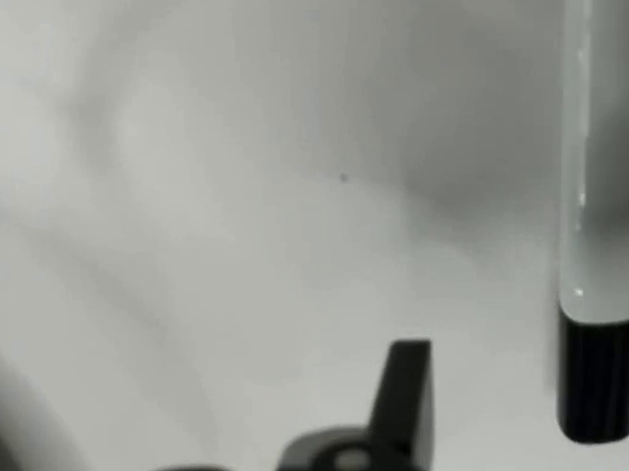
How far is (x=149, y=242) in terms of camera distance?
0.747ft

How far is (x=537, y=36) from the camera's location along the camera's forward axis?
0.566ft

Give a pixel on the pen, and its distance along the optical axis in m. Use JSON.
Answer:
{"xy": [605, 137], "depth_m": 0.170}

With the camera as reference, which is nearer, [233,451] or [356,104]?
[356,104]

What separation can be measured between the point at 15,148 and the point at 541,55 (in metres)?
0.12

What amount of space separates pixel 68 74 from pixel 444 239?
0.09m

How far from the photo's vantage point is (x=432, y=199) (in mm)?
198

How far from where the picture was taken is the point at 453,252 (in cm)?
20.3

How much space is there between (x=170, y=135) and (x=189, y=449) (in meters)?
0.10

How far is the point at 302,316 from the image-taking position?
0.742 feet

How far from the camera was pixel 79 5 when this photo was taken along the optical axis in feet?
0.66

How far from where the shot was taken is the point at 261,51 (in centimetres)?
19.3

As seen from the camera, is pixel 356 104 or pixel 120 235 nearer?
pixel 356 104

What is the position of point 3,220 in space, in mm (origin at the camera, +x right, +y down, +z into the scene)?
(-74, -3, 237)

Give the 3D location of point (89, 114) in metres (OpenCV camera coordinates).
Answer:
(-0.048, -0.027, 0.214)

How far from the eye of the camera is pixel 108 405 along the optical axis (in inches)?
10.32

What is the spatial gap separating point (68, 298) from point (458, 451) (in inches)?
4.26

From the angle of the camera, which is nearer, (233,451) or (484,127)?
(484,127)
